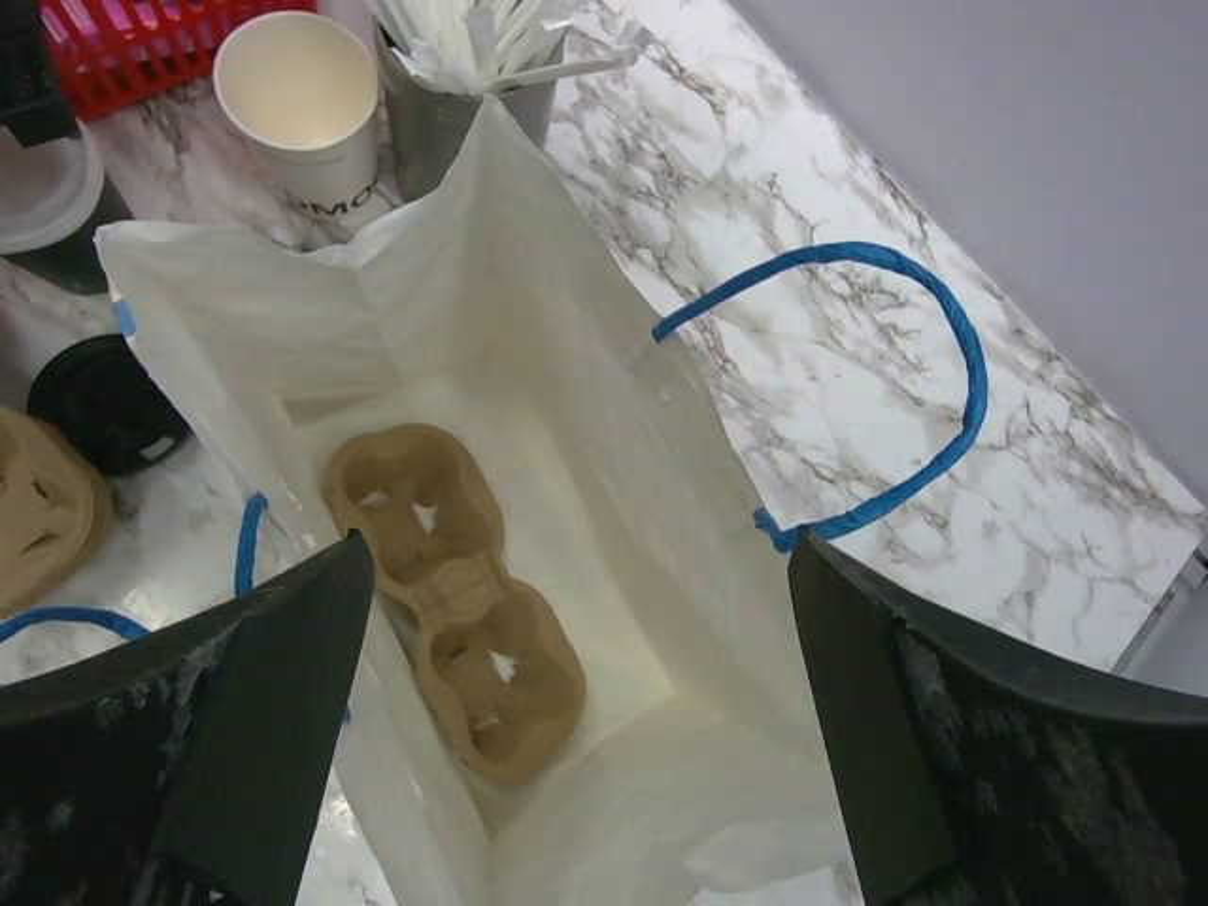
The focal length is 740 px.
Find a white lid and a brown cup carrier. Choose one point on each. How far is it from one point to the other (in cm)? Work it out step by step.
White lid: pixel (51, 184), depth ~ 37.5 cm
Brown cup carrier: pixel (493, 659), depth ~ 47.9 cm
Offset in the image plane ~ 34.3 cm
Depth offset = 47.9 - 37.5 = 10.4 cm
Total distance = sqrt(offset in the image plane**2 + depth offset**2) = sqrt(34.3**2 + 10.4**2) = 35.8 cm
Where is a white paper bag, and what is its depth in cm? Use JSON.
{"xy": [480, 316], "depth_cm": 41.0}
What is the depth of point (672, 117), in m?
0.59
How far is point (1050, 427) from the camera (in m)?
0.60
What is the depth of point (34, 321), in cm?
47.0
